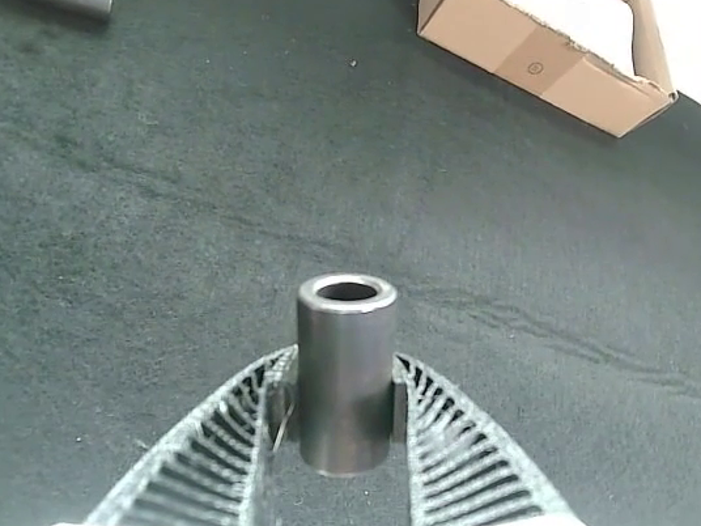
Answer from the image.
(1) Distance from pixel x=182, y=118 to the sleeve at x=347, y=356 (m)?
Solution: 0.207 meters.
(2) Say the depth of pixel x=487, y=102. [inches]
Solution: 15.7 inches.
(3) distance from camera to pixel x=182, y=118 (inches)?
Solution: 11.3 inches.
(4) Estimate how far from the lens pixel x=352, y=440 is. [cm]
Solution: 12.1 centimeters.
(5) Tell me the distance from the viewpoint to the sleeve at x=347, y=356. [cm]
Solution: 11.5 centimeters.
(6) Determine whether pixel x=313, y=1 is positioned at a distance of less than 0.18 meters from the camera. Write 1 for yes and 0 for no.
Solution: 0
